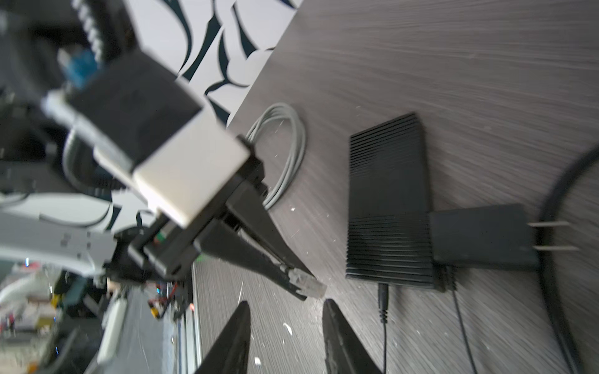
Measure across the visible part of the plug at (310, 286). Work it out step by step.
Actual span ~ 2.7 cm
Edges: (287, 275), (324, 294)
Span in pixels = sqrt((324 - 287)**2 + (294 - 275)**2) = 42 px
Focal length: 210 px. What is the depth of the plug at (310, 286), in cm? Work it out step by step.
Depth = focal length * actual span / span in pixels = 210 * 2.7 / 42 = 13.5 cm
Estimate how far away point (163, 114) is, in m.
0.064
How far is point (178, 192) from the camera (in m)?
0.065
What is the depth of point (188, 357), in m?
0.349
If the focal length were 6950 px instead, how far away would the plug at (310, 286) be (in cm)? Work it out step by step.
Depth = focal length * actual span / span in pixels = 6950 * 2.7 / 42 = 446.8 cm
